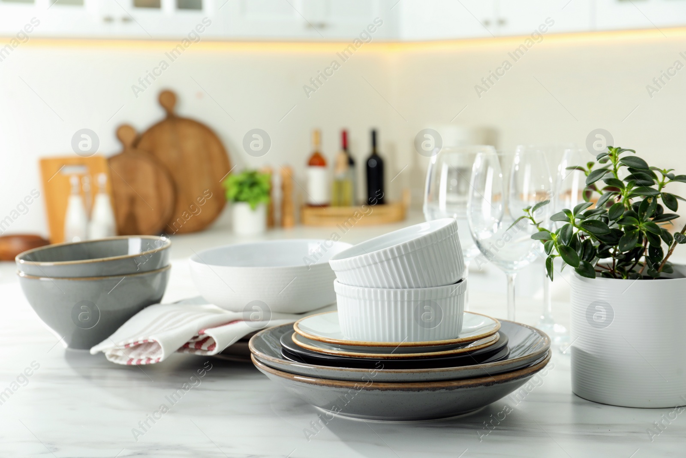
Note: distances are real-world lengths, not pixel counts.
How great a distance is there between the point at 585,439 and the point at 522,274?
4.97 feet

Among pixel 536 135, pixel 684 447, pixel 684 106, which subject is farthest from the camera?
pixel 536 135

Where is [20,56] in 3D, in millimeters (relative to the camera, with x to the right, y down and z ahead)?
(-1103, -588, 2324)

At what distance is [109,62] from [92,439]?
2.10 metres

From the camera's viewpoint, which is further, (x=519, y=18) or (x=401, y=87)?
(x=401, y=87)

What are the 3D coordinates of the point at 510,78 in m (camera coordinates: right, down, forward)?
(0.63, -0.56, 2.55)

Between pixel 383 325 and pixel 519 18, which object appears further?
pixel 519 18

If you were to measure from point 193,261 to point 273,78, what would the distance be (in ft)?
6.48

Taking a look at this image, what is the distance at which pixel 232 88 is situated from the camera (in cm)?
266

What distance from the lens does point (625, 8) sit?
202 centimetres

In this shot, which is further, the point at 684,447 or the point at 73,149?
the point at 73,149

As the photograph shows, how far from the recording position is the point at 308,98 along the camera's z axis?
2797 mm

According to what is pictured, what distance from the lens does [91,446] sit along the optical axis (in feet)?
1.91

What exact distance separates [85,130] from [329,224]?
0.96m

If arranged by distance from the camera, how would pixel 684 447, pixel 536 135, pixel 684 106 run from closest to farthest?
pixel 684 447 → pixel 684 106 → pixel 536 135

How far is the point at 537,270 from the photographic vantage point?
6.68ft

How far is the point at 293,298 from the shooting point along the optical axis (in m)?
0.82

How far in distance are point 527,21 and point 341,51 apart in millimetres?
834

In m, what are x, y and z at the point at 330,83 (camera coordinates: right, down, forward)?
(-0.05, -0.61, 2.83)

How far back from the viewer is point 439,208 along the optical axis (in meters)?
0.88

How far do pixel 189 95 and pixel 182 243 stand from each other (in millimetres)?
581

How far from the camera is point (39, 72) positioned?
2357 mm

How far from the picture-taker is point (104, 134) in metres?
2.46
